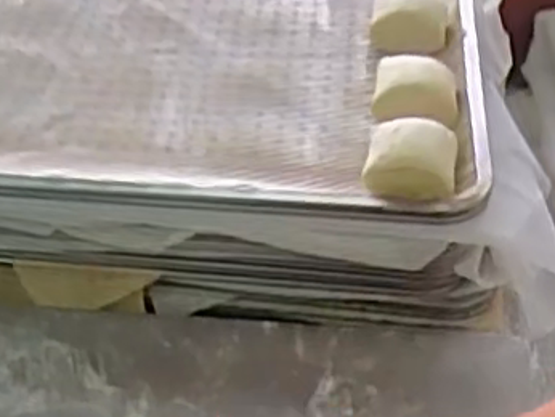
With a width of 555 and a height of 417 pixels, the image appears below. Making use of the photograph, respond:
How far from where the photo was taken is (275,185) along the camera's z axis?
2.308 feet

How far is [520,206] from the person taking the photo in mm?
707

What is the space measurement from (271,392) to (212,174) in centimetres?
16.7

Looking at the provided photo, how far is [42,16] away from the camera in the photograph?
0.895m

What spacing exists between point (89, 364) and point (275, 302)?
0.159m

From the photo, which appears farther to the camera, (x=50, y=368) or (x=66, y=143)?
(x=66, y=143)

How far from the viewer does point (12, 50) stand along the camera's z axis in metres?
0.852

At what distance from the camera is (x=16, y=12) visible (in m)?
0.903

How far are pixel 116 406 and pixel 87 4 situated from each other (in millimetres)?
433

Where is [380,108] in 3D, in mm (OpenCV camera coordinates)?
(81, -79, 755)

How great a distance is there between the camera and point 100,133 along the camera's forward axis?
76.5cm

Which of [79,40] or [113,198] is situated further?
[79,40]

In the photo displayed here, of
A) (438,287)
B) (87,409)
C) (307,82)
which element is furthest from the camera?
(307,82)

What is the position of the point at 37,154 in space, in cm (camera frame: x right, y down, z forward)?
(-19.1, -4.3, 74.3)

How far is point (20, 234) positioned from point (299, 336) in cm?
23.1

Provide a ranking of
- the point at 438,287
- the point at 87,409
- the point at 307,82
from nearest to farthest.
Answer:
the point at 87,409
the point at 438,287
the point at 307,82

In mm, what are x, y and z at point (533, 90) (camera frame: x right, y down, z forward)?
(516, -239, 1978)

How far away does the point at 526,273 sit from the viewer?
0.773m

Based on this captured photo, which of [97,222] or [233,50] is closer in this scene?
[97,222]

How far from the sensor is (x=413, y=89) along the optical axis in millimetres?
762

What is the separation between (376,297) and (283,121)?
160 millimetres

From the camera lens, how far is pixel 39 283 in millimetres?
772

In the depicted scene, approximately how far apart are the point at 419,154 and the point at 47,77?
0.341 meters
